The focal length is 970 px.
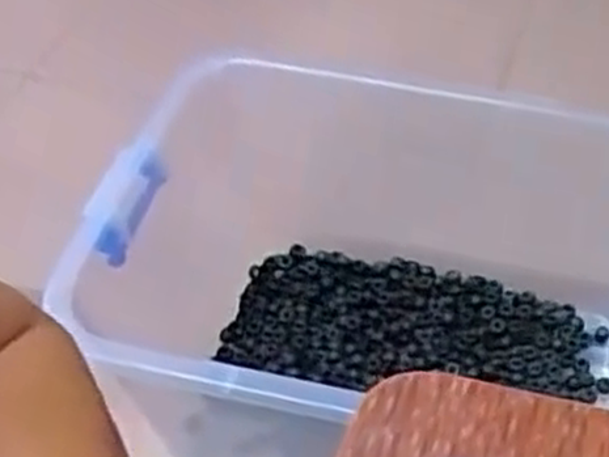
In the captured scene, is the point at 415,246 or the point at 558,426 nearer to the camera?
the point at 558,426

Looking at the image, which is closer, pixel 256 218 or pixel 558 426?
pixel 558 426

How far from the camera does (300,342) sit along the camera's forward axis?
1.014m

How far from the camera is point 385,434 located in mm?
351

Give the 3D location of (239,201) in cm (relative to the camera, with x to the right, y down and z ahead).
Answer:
(-8.6, -3.6, 138.1)

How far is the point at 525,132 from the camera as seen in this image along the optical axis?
1118mm

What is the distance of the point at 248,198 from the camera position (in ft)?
4.509

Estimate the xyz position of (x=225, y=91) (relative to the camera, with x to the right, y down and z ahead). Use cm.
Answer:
(-9.6, -17.6, 131.2)

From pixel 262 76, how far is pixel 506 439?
989mm

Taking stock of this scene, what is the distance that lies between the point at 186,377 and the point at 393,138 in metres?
0.619

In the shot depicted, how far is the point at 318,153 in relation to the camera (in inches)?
51.35

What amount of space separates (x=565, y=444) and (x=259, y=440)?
595mm

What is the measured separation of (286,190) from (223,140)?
10.4 cm

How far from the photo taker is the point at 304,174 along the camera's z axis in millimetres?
1330

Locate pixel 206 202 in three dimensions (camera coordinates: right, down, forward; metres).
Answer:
(-0.131, -0.035, 1.396)

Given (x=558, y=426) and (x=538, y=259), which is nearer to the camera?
(x=558, y=426)

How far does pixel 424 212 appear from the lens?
1274 mm

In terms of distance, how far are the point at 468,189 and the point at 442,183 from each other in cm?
3.5

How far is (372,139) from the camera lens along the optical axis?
4.105 feet

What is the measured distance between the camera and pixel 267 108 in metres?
1.282

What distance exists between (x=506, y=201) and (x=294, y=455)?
0.488 meters
